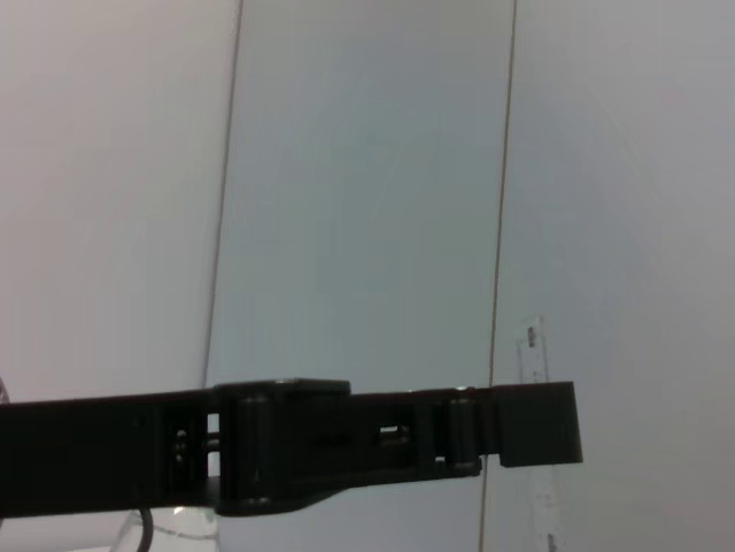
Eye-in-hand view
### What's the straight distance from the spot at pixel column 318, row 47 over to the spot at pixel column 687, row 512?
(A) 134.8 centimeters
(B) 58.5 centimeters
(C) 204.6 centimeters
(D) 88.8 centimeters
(B)

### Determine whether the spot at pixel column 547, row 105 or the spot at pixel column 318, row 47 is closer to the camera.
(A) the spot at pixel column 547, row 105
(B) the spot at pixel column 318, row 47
(A)

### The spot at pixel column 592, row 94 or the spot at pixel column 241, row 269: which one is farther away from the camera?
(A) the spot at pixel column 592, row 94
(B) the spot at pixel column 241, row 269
(B)

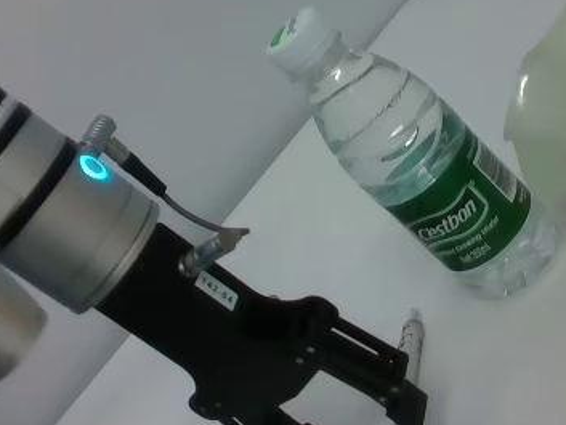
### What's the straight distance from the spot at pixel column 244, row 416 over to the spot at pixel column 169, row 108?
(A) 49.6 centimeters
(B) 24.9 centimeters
(A)

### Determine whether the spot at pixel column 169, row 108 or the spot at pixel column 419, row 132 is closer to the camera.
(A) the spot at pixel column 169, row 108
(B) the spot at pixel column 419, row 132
(B)

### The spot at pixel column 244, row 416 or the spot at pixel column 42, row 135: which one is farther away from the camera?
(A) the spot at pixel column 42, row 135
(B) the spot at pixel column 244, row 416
(B)

